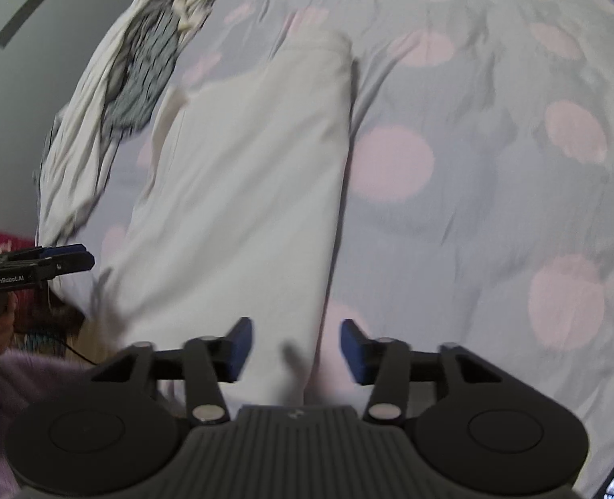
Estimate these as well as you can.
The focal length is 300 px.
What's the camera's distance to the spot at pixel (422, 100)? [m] 0.207 metres
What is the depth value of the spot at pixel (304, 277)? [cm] 20.6 centimetres
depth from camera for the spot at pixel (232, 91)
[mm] 303 millimetres
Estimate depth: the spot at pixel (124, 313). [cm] 28.5 centimetres
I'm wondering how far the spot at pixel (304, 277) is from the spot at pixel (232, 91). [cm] 23.8 centimetres
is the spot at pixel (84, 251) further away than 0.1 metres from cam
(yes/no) Yes
